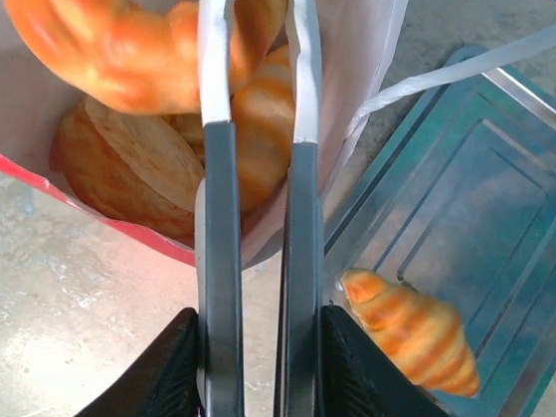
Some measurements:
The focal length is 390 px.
Question: Is the croissant at pixel <418, 329> lost if only the left half of the frame is kept?
Answer: Yes.

Question: With columns numbered from the right edge, is the column shift that would bring the tray at pixel <460, 211> to the centre positive or negative?
Answer: Positive.

